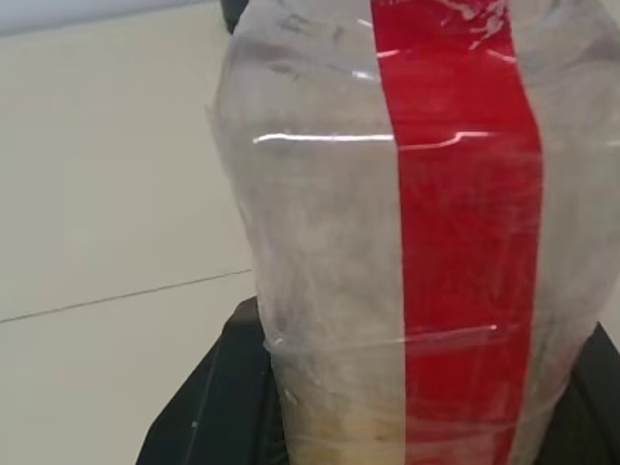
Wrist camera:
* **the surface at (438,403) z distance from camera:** 6 centimeters
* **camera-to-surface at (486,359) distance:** 6 centimeters
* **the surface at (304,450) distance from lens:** 7 centimeters
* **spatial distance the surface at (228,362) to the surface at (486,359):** 3 centimeters
